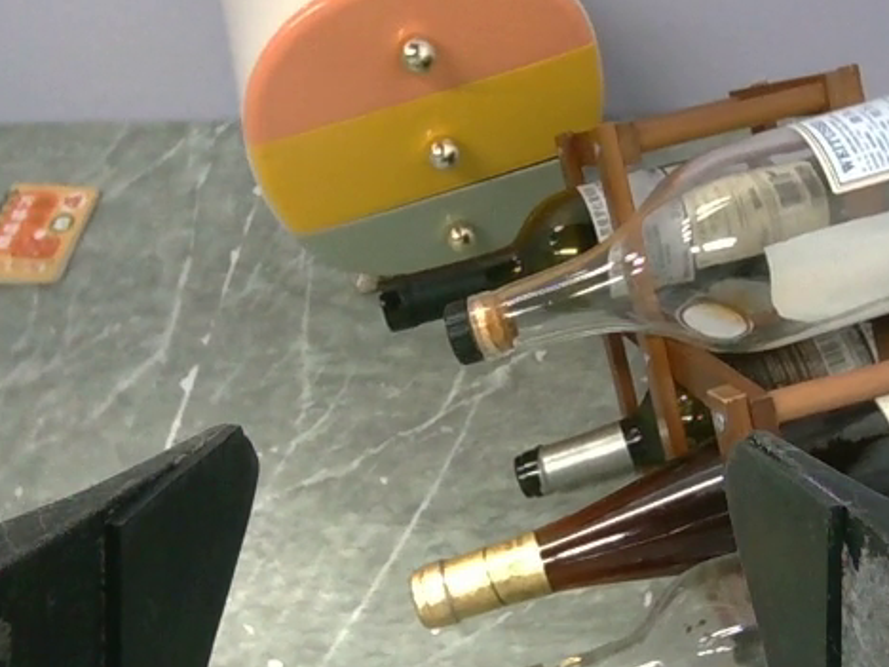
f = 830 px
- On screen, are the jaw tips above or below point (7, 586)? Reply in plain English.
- In the picture, the jaw tips are above point (7, 586).
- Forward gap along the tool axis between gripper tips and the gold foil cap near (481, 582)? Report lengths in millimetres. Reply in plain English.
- Along the tool axis, the gold foil cap near (481, 582) sits beyond the tool tip by 75 millimeters.
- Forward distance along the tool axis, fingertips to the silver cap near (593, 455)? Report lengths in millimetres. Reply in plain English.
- Along where the gripper points, the separation between its tips and the silver cap near (593, 455) is 182 millimeters.
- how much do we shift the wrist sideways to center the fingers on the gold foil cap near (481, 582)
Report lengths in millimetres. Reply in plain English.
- The left-right offset of the gold foil cap near (481, 582) with respect to the end effector is 12 millimeters left.
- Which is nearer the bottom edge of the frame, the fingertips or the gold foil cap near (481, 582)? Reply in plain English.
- The gold foil cap near (481, 582) is nearer the bottom of the frame than the fingertips.
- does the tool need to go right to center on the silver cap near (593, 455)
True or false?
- true
